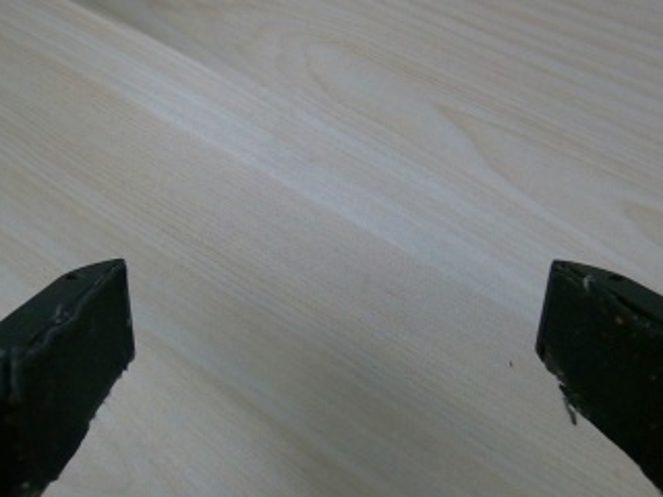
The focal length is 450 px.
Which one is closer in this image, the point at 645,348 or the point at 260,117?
the point at 645,348

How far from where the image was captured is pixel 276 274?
0.18m

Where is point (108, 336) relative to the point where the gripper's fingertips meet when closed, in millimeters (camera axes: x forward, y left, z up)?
(-34, 40, -10)

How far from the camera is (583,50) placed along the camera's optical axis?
222mm

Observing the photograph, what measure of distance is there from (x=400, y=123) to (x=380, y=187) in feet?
0.11

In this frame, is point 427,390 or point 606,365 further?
point 427,390

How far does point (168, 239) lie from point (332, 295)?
0.07 meters

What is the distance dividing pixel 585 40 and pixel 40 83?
26.4 cm

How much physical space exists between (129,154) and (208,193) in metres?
0.04

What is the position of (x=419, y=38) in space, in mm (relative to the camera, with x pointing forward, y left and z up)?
(222, -42, 102)

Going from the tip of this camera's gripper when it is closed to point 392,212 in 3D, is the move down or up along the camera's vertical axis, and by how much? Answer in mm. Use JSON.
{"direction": "up", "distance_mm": 22}

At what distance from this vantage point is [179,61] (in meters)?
0.21

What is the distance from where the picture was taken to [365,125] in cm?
20.5

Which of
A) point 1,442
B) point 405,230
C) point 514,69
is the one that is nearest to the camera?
point 1,442

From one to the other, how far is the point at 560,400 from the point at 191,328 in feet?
0.46

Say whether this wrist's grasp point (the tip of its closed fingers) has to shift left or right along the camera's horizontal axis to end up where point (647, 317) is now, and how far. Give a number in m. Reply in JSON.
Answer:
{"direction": "right", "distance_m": 0.048}

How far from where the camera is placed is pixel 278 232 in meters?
0.19

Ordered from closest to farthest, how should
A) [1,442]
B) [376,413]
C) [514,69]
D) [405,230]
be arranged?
[1,442] → [376,413] → [405,230] → [514,69]

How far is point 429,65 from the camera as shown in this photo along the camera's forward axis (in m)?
0.22

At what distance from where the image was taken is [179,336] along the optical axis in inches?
6.72

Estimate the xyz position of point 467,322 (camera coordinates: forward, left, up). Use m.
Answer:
(0.176, -0.051, -0.028)

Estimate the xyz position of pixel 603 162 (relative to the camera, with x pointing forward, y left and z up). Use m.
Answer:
(0.202, -0.116, 0.037)

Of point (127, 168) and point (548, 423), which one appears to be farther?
point (127, 168)

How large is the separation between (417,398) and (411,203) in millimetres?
78

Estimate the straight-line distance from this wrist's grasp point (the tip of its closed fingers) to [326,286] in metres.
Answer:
0.07

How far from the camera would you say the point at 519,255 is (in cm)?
18.6

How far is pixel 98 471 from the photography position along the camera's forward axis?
15.4cm
